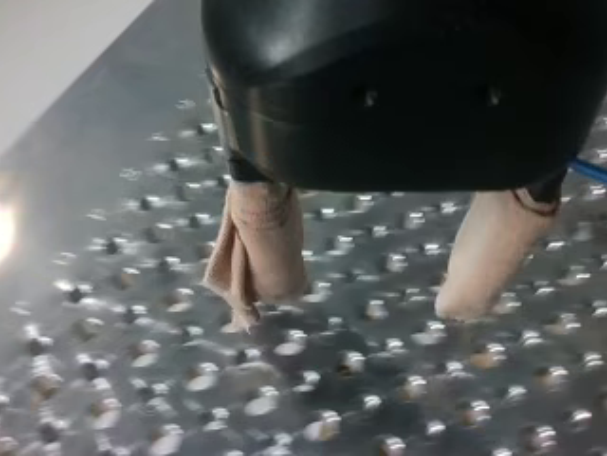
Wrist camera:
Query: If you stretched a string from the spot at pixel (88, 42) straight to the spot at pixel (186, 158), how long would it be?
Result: 86 mm or so.
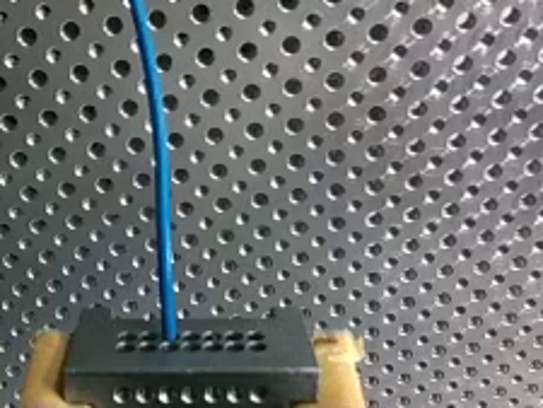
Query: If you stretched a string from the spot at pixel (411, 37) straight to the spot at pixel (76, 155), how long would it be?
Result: 170 mm or so.
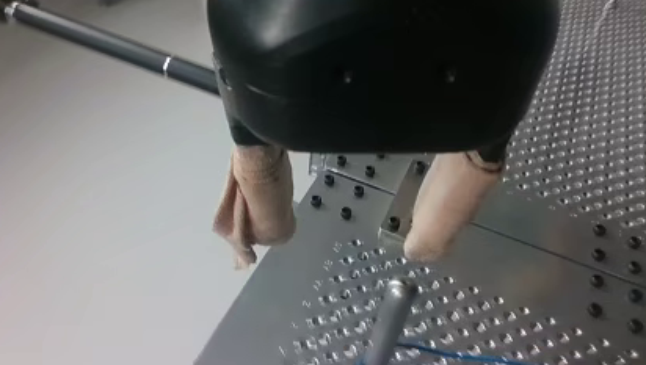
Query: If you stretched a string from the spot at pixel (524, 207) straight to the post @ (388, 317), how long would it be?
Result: 296 mm or so.
